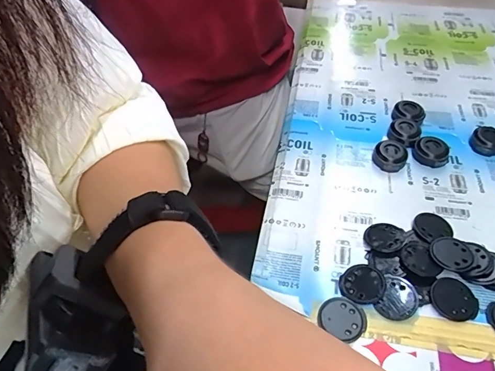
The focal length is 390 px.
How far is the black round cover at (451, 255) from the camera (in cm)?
27.9
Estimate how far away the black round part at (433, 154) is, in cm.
35.1
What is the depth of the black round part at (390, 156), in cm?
35.0
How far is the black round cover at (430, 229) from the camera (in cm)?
29.9
